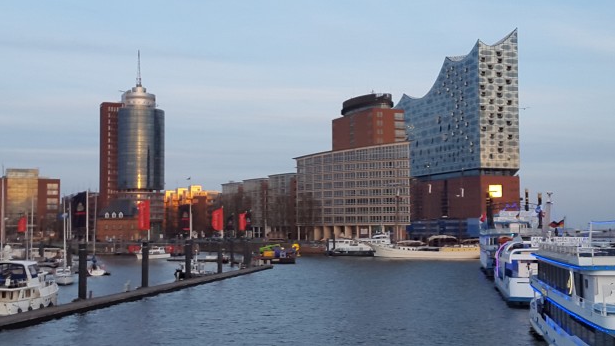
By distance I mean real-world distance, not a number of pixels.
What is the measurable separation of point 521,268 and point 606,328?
42214mm

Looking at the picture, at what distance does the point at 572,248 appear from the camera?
36.3m

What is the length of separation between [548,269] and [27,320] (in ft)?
129

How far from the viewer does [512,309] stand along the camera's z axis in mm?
72997

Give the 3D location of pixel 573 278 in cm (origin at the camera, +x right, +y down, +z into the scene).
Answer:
(1271, 504, 3684)

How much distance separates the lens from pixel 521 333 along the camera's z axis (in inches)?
2274

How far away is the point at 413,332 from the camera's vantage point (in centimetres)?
5932

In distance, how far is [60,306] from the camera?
67.6 meters

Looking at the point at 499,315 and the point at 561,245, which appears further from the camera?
the point at 499,315

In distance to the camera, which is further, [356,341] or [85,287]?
[85,287]

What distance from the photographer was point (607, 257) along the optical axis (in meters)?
33.1

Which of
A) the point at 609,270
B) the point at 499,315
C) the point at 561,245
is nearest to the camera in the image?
the point at 609,270

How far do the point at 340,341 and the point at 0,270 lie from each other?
3007 cm

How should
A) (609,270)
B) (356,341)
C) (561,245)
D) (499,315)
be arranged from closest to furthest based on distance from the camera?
(609,270) < (561,245) < (356,341) < (499,315)

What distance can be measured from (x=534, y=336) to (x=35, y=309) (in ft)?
133

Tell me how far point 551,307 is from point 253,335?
2326 centimetres

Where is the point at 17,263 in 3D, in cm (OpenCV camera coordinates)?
(-2449, 764, 6515)

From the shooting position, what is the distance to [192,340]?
5605cm

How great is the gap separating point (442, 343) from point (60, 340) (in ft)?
88.4

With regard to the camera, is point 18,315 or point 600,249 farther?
point 18,315

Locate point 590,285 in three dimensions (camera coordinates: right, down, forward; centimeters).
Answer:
(1249, 496, 3403)

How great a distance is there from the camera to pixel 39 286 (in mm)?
66709

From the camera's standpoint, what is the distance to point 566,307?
38.2 meters
